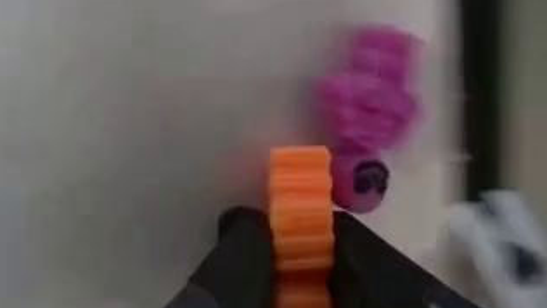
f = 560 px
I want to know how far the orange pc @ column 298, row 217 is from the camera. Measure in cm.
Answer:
The orange pc @ column 298, row 217 sits about 10 cm away.
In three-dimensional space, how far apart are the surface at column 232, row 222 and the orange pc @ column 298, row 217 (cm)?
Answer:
My estimate is 2 cm.
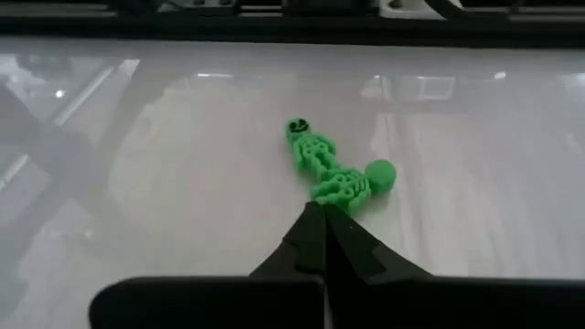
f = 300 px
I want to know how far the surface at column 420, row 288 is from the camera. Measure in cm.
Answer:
The surface at column 420, row 288 sits about 4 cm away.
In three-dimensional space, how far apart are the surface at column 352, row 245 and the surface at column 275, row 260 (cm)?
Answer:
My estimate is 2 cm.
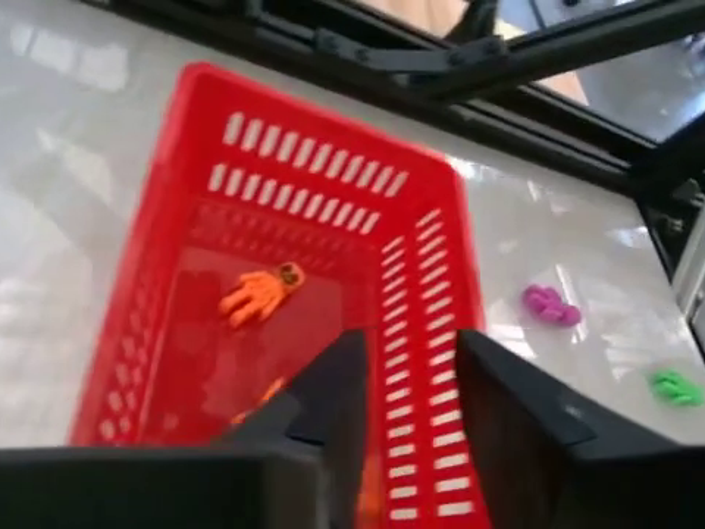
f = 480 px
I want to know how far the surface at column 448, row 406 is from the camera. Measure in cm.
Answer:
The surface at column 448, row 406 sits about 16 cm away.
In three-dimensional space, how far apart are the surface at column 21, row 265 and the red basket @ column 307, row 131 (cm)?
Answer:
My estimate is 11 cm.
